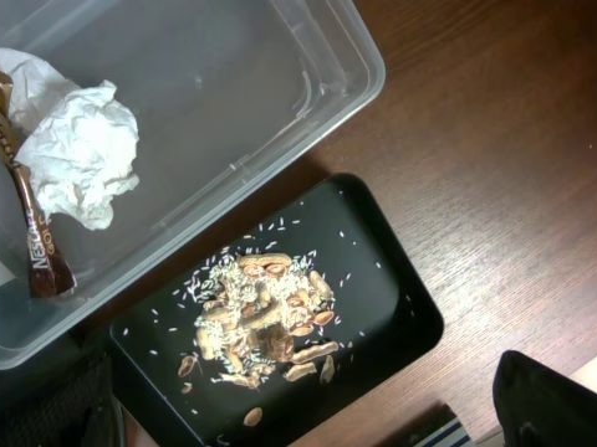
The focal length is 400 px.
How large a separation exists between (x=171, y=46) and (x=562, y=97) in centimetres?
37.3

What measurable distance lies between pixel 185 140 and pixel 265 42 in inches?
4.21

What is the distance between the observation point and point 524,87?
0.39m

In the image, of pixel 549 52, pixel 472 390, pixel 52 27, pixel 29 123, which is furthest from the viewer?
pixel 472 390

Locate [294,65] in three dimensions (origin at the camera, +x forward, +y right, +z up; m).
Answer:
(0.346, -0.004, 0.136)

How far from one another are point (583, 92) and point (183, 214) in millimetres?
407

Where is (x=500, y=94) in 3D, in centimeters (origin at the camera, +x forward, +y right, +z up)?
(38.4, 19.4, 12.4)

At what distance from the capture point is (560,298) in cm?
43.2

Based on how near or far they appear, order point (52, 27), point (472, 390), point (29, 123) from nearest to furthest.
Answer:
point (29, 123) < point (52, 27) < point (472, 390)

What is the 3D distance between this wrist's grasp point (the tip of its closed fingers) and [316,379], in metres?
0.32

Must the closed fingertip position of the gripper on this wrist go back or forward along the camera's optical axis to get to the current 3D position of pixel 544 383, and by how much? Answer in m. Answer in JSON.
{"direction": "back", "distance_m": 0.019}

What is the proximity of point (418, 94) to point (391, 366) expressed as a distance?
10.25 inches

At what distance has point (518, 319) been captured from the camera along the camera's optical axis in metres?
0.43

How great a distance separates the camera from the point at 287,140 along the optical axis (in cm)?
35.0

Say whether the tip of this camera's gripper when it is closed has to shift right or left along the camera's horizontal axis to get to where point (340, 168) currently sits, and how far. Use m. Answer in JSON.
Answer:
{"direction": "right", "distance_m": 0.038}

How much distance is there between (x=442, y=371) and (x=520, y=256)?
0.15 m

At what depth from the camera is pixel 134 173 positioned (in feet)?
1.05

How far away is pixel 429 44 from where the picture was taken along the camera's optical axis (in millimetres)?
365

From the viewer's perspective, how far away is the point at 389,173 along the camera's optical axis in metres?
0.38

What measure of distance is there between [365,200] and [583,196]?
24.8 cm

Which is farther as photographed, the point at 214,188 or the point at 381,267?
the point at 381,267

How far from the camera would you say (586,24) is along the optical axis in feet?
1.27

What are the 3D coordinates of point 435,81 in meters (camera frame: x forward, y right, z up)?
(0.371, 0.127, 0.132)

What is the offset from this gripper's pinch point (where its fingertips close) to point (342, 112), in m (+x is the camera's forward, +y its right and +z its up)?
(0.169, 0.029, 0.107)

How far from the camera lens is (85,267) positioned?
34.4 cm

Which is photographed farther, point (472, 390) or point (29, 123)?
point (472, 390)

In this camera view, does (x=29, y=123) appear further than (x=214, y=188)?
No
